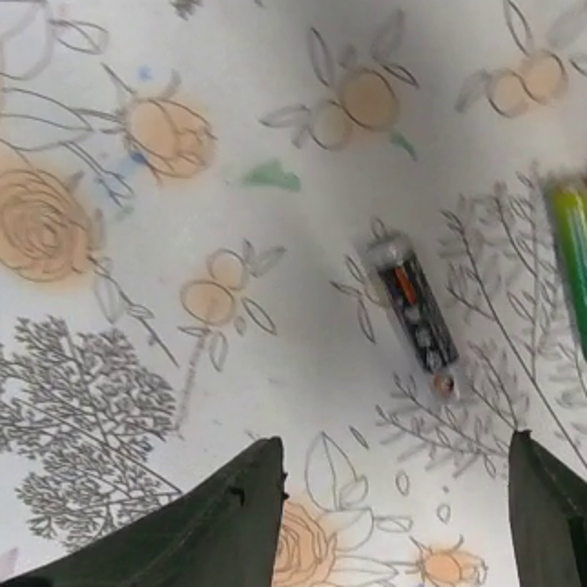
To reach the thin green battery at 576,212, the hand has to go right.
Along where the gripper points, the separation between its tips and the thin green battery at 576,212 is 41 millimeters.
